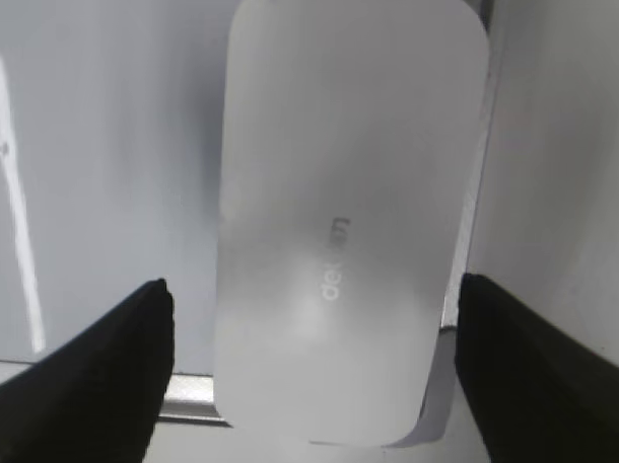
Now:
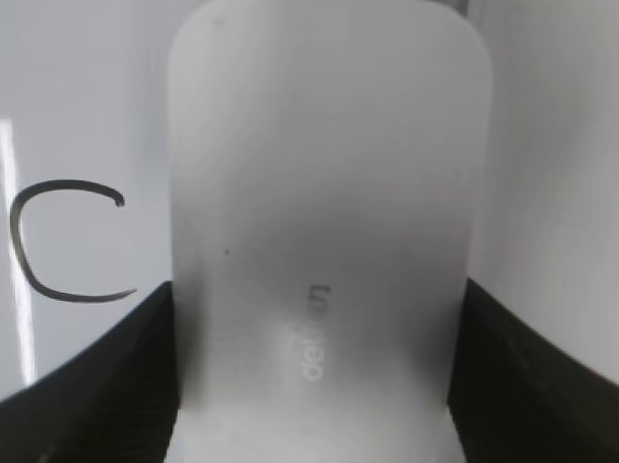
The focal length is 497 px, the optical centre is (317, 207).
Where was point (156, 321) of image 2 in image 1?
on the gripper
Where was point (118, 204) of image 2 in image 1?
out of view
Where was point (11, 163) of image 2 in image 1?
out of view
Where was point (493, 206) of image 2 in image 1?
out of view
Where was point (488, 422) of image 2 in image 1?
on the gripper
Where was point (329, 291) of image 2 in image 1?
moved
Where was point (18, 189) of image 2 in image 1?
out of view
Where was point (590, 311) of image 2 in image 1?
out of view
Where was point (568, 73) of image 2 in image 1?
out of view
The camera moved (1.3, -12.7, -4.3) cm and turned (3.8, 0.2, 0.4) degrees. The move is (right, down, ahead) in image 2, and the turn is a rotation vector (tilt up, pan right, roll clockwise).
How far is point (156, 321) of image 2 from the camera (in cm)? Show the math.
In image 1: it moves with the camera, so can't triangulate
Estimated depth ≈ 9.5 cm
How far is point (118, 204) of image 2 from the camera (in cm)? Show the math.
In image 1: out of view, so can't triangulate
Estimated depth ≈ 17.5 cm
